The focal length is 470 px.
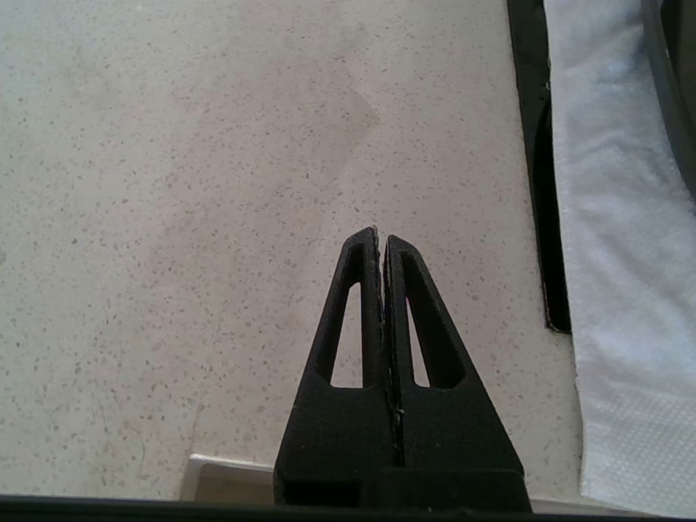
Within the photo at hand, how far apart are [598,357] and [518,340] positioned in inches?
2.14

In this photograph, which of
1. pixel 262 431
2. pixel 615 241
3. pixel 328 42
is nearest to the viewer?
pixel 262 431

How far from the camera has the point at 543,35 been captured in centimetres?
48.7

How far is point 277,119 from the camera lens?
416 millimetres

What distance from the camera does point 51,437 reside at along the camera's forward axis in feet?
0.90

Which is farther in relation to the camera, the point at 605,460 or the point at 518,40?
the point at 518,40

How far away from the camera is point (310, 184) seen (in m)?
0.38

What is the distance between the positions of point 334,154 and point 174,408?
0.23m

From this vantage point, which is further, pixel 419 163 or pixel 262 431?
pixel 419 163

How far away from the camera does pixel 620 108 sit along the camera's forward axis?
413 mm

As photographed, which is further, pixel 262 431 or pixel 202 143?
pixel 202 143

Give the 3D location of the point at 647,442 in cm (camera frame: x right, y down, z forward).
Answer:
(18.3, 11.1, 29.3)

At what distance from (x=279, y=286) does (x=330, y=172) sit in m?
0.11

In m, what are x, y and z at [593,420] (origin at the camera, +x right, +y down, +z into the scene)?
(0.154, 0.100, 0.300)

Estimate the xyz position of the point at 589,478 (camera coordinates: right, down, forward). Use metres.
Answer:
(0.144, 0.130, 0.284)

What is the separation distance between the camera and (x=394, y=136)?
410 millimetres

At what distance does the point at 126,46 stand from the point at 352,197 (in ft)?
0.96

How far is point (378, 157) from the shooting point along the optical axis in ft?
1.30

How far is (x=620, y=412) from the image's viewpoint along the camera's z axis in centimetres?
30.2

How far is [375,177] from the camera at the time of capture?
38.6 cm

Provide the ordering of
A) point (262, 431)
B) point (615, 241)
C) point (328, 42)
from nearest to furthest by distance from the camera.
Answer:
point (262, 431), point (615, 241), point (328, 42)

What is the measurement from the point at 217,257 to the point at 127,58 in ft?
0.84

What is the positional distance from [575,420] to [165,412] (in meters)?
0.25
